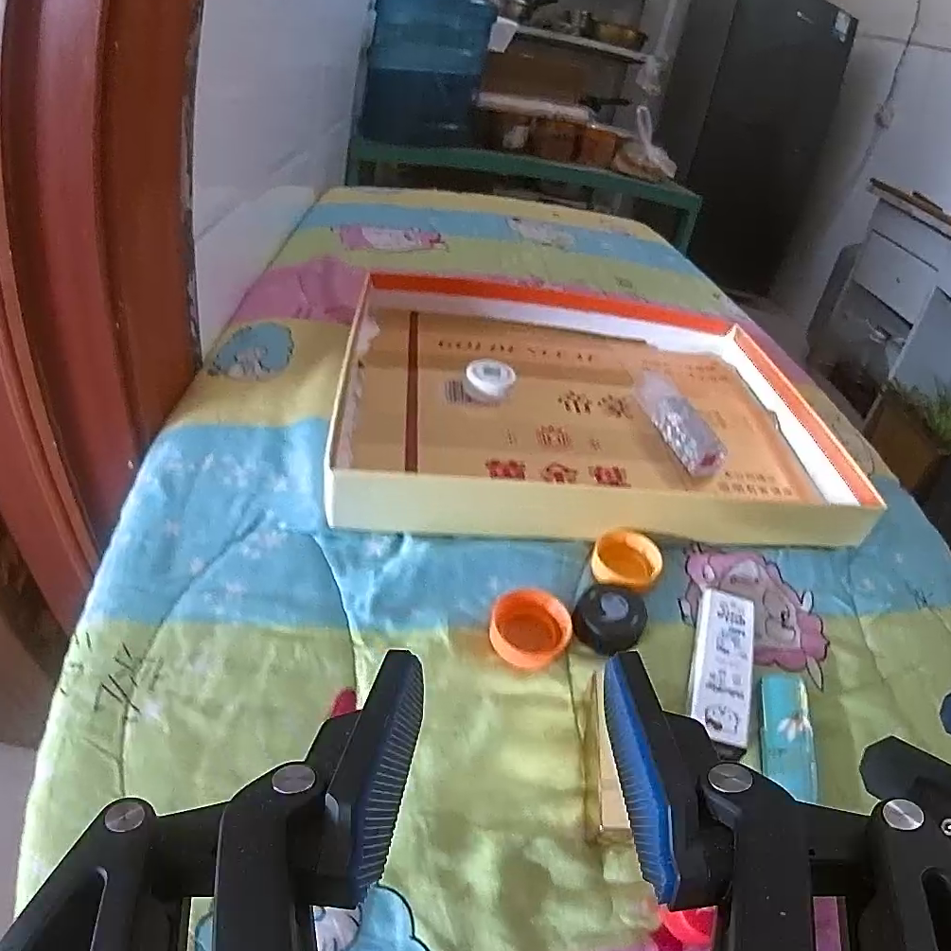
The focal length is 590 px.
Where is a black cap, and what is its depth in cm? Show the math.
Position in the image: (609, 620)
Edge pixels: (575, 608), (643, 631)
Size in the image = sqrt((643 - 575)^2 + (631 - 608)^2) = 72 px
Real size: about 2.9 cm
Depth = focal length * real size / size in the image = 590 * 2.9 / 72 = 23.8 cm
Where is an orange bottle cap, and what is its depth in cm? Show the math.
Position in the image: (530, 620)
Edge pixels: (489, 629), (571, 629)
Size in the image = 571 - 489 = 82 px
Real size: about 3.1 cm
Depth = focal length * real size / size in the image = 590 * 3.1 / 82 = 22.3 cm
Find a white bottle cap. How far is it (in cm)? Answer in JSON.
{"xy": [488, 377], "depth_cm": 32.8}
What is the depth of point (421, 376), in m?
0.341
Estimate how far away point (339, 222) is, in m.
0.571
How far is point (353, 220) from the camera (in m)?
0.581
